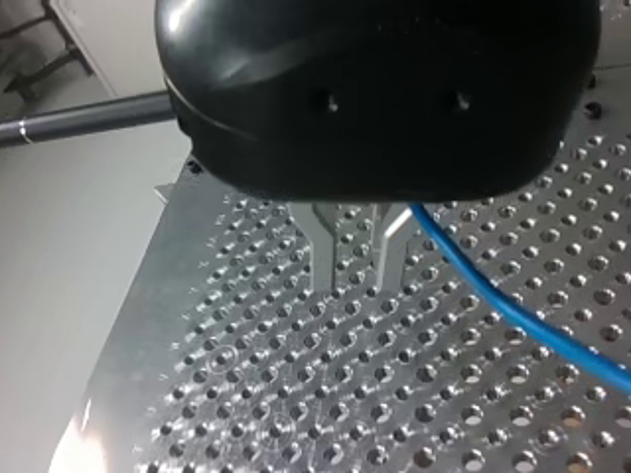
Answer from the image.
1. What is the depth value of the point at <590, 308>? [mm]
Roughly 278 mm.
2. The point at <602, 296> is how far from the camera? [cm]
Roughly 28.4 cm from the viewpoint.
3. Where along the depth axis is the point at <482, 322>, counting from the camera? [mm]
290 mm, roughly.
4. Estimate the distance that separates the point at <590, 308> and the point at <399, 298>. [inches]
Best guess: 3.6 in.
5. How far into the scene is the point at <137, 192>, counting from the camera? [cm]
Looks like 166.1 cm.
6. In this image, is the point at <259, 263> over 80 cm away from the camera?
nope
